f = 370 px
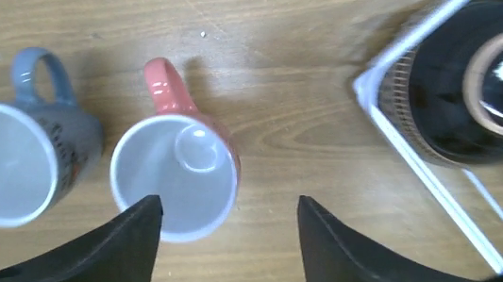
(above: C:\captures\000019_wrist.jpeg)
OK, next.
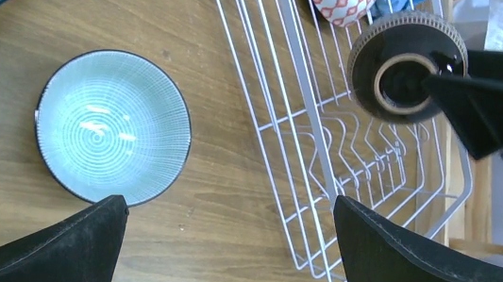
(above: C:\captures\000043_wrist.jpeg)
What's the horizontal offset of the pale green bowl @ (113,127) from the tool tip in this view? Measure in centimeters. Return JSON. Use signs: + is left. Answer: {"left_cm": 10.1}
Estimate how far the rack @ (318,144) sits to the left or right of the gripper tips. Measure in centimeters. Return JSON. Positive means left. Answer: {"left_cm": -7.2}
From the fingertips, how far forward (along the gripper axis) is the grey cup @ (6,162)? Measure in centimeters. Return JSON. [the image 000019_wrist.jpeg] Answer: {"estimate_cm": 5.9}
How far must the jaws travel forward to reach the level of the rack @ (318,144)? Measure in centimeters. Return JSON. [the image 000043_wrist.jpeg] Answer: {"estimate_cm": 14.1}
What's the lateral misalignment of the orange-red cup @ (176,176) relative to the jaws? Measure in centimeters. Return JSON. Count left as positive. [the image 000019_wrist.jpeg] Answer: {"left_cm": 3.9}
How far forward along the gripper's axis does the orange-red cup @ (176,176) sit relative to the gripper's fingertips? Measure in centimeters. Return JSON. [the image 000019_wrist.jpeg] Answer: {"estimate_cm": 6.8}
